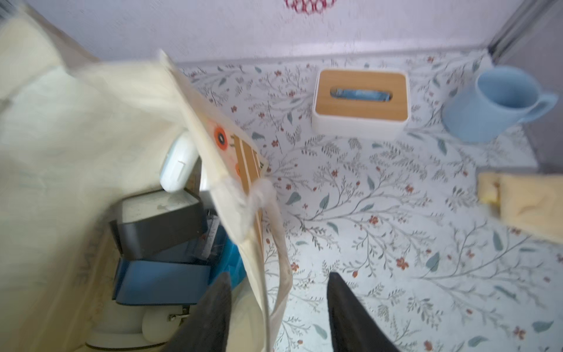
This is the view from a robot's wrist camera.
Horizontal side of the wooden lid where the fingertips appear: left
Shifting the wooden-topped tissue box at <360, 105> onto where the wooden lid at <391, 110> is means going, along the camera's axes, 53 mm to the right, 13 mm down and 12 mm back.
